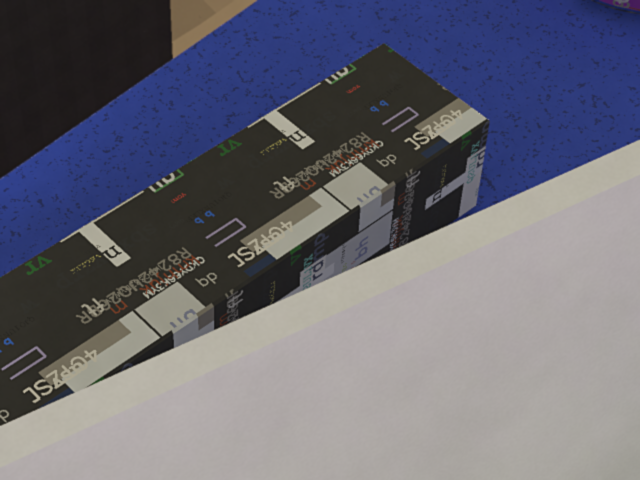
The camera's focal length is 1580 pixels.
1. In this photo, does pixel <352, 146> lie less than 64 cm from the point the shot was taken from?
Yep.
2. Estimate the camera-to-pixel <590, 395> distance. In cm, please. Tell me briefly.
That's 32.8 cm.
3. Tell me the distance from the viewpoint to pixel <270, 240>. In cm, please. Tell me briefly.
It's roughly 43.5 cm from the lens.
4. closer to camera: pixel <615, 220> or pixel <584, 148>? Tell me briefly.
Pretty sure it's pixel <615, 220>.
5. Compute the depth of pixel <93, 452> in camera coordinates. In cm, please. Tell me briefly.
I'd say 24.2 cm.
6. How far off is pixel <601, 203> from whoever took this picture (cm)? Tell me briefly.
I'd say 27.5 cm.
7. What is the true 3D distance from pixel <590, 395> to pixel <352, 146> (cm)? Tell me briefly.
15.2 cm
